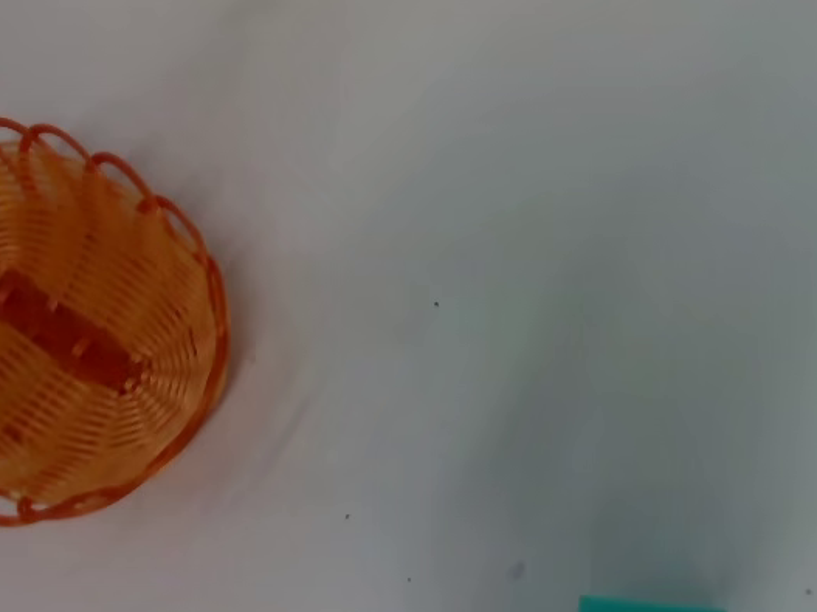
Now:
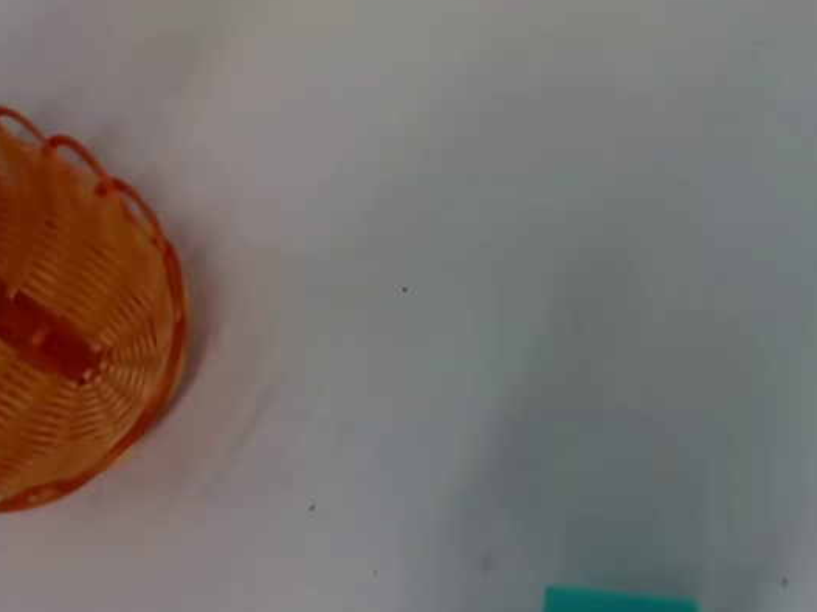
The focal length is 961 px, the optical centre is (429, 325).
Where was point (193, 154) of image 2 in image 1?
[229, 169]
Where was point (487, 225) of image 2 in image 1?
[516, 237]
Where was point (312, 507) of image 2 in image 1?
[348, 511]
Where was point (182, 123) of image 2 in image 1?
[218, 139]
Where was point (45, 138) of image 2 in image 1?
[89, 156]
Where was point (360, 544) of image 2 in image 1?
[395, 547]
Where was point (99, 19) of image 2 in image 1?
[136, 38]
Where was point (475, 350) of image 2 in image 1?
[505, 359]
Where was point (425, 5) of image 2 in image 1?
[454, 24]
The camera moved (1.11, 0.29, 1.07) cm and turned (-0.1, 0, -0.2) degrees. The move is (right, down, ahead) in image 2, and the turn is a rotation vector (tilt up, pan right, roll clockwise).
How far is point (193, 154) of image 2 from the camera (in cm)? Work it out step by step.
In image 1: (229, 169)
Lens distortion: small
Without the rotation = (229, 169) rotated by (0.1, 0, 0.2) degrees = (229, 167)
Shift in x = 229 - 193 = 36 px
Pixels from centre = 229 - 429 = -200 px
Depth = (focal length * move right - pixels from centre * move ahead) / shift = (961 * 1.11 - (-200) * 1.07) / 36 = (1066.71 - (-214)) / 36 = 1280.71 / 36 = 35.6 cm
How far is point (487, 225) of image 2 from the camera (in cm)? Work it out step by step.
In image 1: (516, 237)
Lens distortion: small
Without the rotation = (516, 237) rotated by (0.1, 0, 0.2) degrees = (516, 236)
Shift in x = 516 - 487 = 29 px
Pixels from centre = 516 - 429 = 87 px
Depth = (focal length * move right - pixels from centre * move ahead) / shift = (961 * 1.11 - 87 * 1.07) / 29 = (1066.71 - 93.09) / 29 = 973.62 / 29 = 33.6 cm
